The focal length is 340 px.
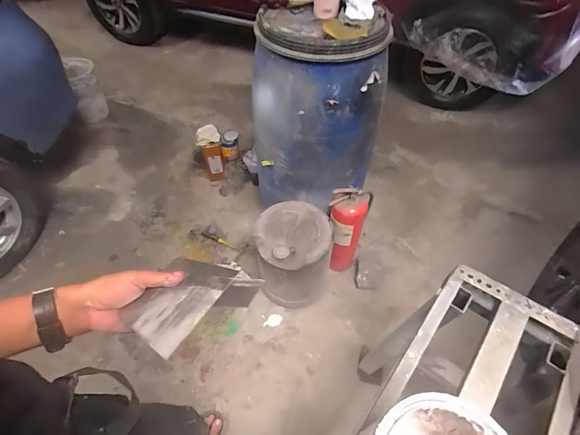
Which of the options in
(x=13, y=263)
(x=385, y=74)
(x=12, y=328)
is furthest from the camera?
(x=13, y=263)

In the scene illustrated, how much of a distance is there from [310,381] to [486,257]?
0.977 metres

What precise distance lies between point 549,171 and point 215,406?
2.243 m

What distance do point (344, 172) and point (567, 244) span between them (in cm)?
93.2

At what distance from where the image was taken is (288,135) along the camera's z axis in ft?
4.021

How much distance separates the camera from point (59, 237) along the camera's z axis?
72.77 inches

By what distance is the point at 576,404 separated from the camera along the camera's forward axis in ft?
1.906

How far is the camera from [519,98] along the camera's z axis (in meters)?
2.155

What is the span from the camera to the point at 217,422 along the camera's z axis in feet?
4.010

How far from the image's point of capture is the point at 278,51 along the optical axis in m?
1.036

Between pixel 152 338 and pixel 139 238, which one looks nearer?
pixel 152 338

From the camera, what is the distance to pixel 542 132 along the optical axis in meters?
2.102

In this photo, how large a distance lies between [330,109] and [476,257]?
102.1 centimetres

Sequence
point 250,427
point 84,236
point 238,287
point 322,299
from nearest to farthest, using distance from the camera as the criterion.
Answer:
point 238,287, point 250,427, point 322,299, point 84,236

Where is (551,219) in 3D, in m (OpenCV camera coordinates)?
(1.525, 0.010, 1.984)

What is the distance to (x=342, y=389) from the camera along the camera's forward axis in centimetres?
130.0

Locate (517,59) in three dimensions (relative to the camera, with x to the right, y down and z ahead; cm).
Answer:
(125.5, -87.2, 188.0)

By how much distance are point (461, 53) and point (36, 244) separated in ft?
8.501

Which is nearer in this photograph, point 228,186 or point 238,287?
point 238,287

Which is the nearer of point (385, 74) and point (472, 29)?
point (385, 74)

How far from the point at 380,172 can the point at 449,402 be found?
6.134 feet

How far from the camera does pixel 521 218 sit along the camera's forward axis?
177.1 cm

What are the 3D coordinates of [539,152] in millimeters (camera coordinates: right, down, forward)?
(1546, -402, 2111)
